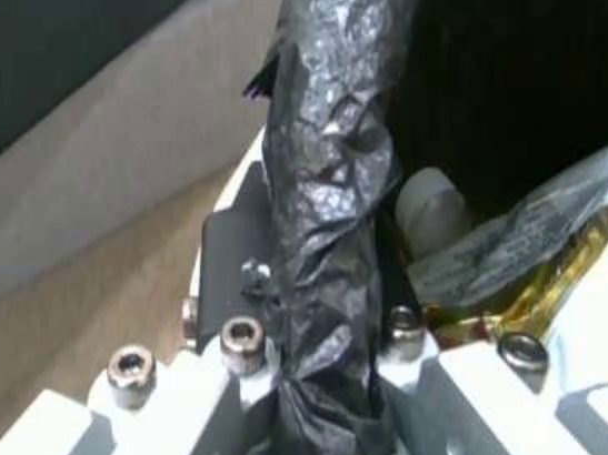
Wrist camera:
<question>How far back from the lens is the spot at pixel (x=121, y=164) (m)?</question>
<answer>0.505 meters</answer>
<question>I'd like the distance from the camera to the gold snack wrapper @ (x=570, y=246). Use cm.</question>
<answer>21.5 centimeters</answer>
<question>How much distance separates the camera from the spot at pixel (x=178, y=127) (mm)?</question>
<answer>519 millimeters</answer>
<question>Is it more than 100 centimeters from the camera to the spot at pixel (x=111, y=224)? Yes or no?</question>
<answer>no</answer>
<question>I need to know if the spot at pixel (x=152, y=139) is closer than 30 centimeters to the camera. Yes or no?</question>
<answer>no</answer>
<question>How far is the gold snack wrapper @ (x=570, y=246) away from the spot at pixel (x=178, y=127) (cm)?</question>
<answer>38.4 centimeters</answer>
